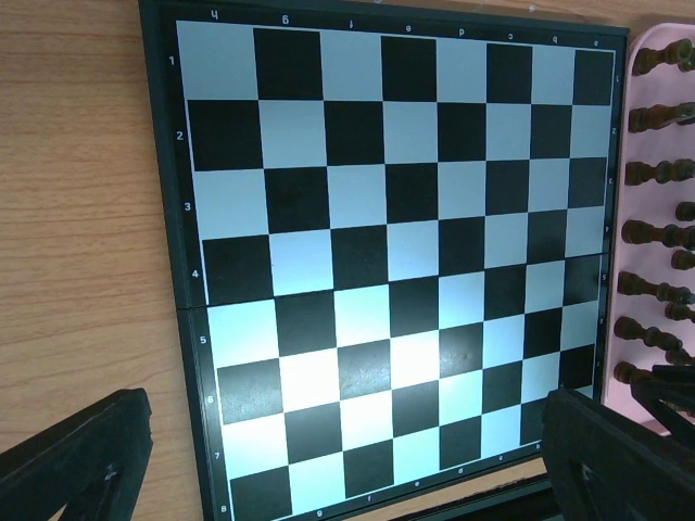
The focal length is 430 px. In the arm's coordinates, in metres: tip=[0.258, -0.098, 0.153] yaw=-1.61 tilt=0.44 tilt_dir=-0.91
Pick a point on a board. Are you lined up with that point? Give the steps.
Board: at (389, 176)
Where the gripper would land: (260, 294)
Error right in the image ≈ 0.070 m
Error up in the image ≈ 0.060 m
Image right, in the arm's axes = (cos(yaw), sin(yaw)) = (cos(-1.61), sin(-1.61)) = (-0.039, -0.999)
Image up, in the arm's axes = (-sin(yaw), cos(yaw)) = (0.999, -0.039)
Move = error right × image right + error up × image up = 0.070 × (-0.039, -0.999) + 0.060 × (0.999, -0.039) = (0.057, -0.072) m
Target = tip + move = (0.258, -0.098) + (0.057, -0.072) = (0.315, -0.170) m
Length of the move = √(0.057² + (-0.072)²) = 0.092 m
Lined up (within 0.02 m)? 0.092 ≥ 0.02, so no
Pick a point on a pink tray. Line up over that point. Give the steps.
Pink tray: at (649, 201)
Where the gripper would land: (260, 294)
Error right in the image ≈ 0.286 m
Error up in the image ≈ 0.046 m
Image right, in the arm's axes = (cos(yaw), sin(yaw)) = (cos(-1.61), sin(-1.61)) = (-0.039, -0.999)
Image up, in the arm's axes = (-sin(yaw), cos(yaw)) = (0.999, -0.039)
Move = error right × image right + error up × image up = 0.286 × (-0.039, -0.999) + 0.046 × (0.999, -0.039) = (0.035, -0.288) m
Target = tip + move = (0.258, -0.098) + (0.035, -0.288) = (0.293, -0.386) m
Length of the move = √(0.035² + (-0.288)²) = 0.290 m
Lined up already (within 0.02 m)? 0.290 ≥ 0.02, so no
